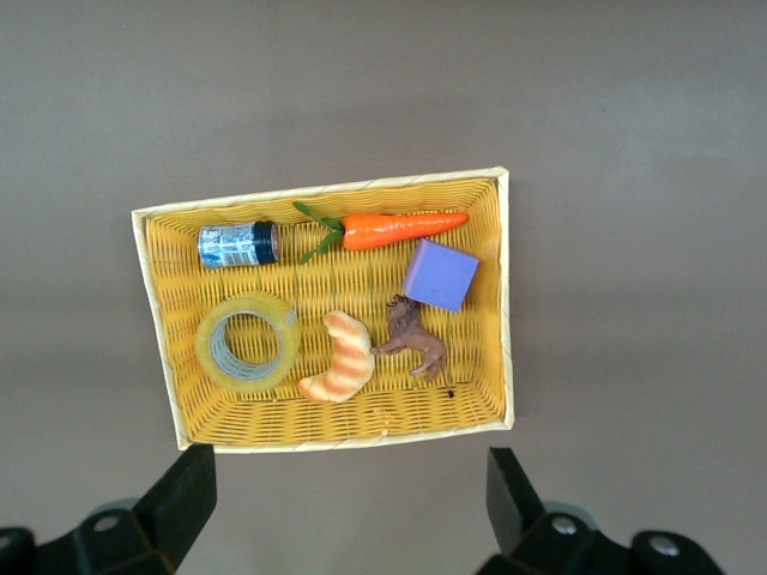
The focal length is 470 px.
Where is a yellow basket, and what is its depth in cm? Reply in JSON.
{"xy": [400, 407], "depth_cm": 55.6}
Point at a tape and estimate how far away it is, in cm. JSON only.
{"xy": [241, 376], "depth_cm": 53.0}
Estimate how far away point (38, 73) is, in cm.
50.9
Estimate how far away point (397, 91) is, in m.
0.52
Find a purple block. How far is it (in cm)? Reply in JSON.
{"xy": [440, 272], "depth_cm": 49.1}
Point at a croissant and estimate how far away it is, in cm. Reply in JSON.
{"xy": [352, 362], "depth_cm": 53.5}
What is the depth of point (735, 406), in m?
0.58
